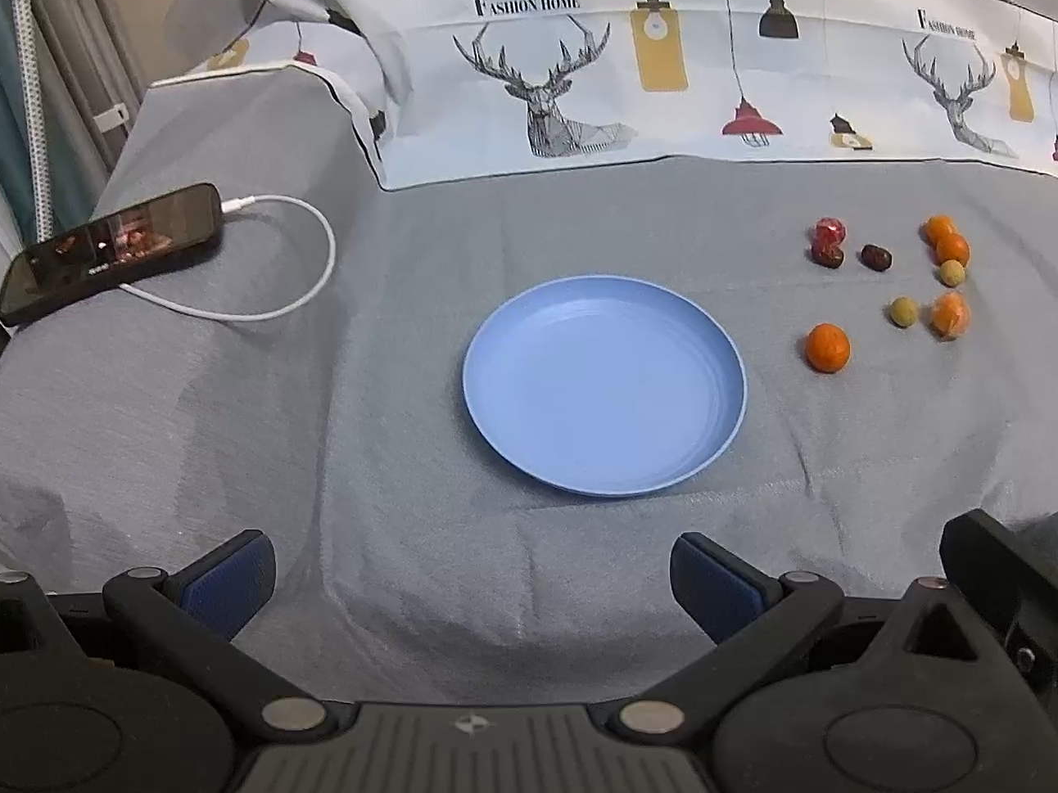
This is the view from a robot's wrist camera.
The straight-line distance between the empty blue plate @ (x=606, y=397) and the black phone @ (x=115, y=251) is 350mm.
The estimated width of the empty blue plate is 203mm.
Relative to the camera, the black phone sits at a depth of 331mm.
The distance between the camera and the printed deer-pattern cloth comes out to 653mm.
